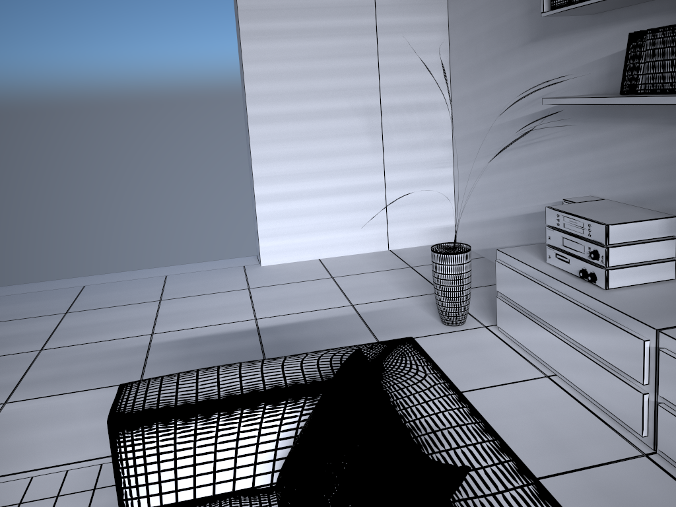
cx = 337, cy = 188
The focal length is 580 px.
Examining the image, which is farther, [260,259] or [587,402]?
[260,259]

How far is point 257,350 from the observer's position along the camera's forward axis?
121 inches

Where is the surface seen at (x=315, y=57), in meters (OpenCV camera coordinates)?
(-0.18, -1.01, 4.50)

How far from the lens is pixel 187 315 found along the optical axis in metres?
3.67

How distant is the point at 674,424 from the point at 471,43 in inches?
120

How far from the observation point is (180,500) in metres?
1.50

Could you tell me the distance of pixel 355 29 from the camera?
4.54 meters

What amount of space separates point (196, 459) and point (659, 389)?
1.51 m

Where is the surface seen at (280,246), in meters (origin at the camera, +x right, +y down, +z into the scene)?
(-0.46, 0.46, 4.65)

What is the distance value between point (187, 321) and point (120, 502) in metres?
2.13

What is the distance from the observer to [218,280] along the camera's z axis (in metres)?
4.34

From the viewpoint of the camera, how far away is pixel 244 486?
1.53 meters

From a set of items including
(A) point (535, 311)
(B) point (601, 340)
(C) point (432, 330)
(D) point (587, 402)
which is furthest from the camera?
(C) point (432, 330)

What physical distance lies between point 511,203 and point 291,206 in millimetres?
1685

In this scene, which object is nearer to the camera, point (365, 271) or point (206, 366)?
point (206, 366)

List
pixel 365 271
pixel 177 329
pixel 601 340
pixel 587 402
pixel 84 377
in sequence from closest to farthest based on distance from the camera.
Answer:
pixel 601 340 < pixel 587 402 < pixel 84 377 < pixel 177 329 < pixel 365 271

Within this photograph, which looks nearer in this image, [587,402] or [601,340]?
[601,340]

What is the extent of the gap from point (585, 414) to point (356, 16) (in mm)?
3265

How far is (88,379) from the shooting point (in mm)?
2876

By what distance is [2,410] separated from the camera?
263 cm

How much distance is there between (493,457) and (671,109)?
1.96 m

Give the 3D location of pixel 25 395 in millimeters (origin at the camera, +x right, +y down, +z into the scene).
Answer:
(-1484, 979, 2762)

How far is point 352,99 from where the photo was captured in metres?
4.61
